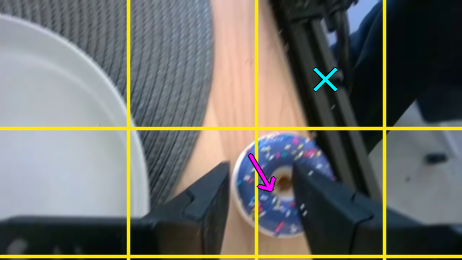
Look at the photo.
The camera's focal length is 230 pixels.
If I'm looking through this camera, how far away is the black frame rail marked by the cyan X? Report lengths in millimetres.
around 141 millimetres
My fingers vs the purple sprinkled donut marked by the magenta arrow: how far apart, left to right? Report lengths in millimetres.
right 8 millimetres
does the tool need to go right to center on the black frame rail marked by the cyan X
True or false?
true
